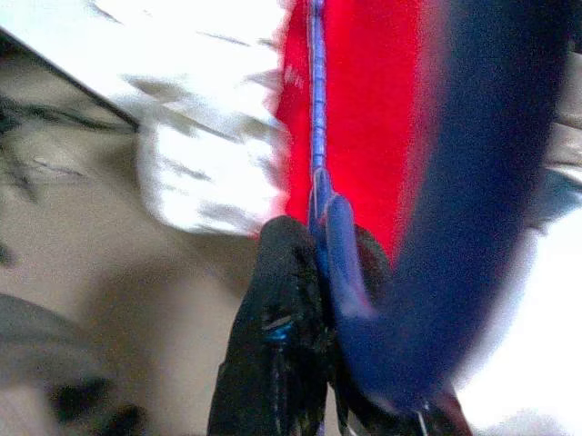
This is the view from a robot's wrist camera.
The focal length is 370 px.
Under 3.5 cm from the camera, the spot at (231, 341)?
no
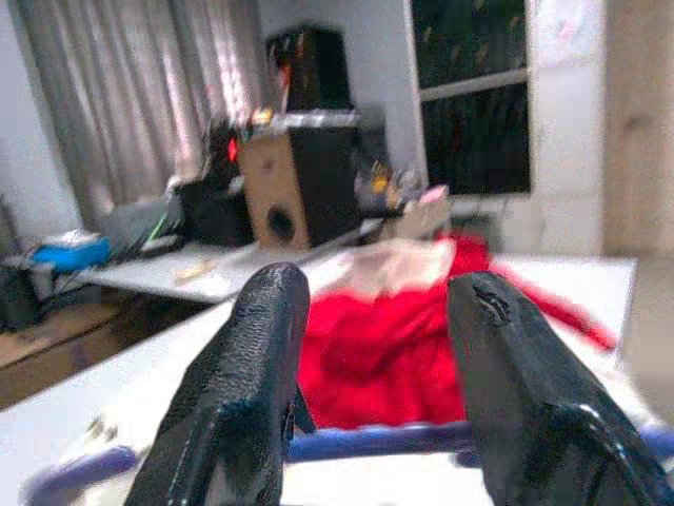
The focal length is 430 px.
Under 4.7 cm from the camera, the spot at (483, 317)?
no
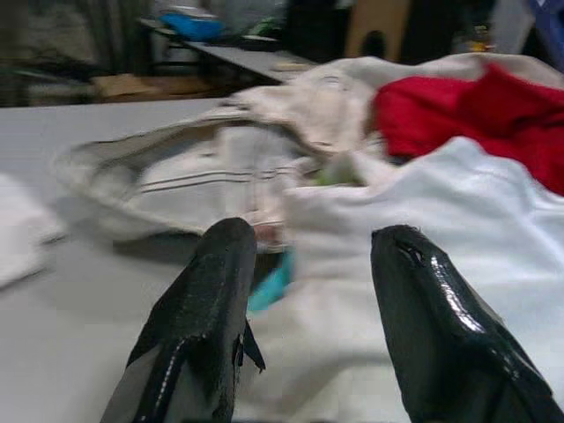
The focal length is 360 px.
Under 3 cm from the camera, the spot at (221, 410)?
no
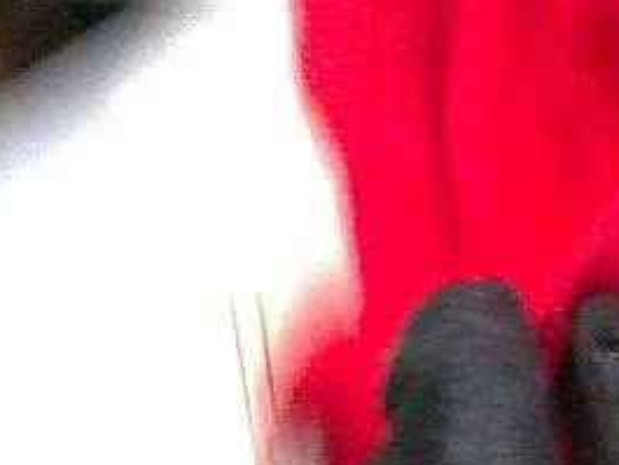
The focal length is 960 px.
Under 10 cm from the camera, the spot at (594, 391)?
yes
